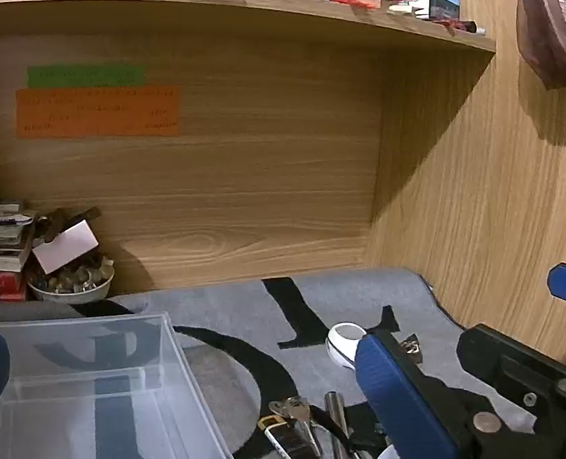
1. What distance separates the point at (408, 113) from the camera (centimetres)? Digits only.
58.1
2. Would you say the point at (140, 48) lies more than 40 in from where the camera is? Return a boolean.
False
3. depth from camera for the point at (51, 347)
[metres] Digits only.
0.300
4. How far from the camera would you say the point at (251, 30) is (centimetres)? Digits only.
43.5
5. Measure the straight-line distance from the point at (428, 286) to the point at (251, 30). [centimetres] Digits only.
41.1
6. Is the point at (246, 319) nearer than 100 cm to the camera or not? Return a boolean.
True
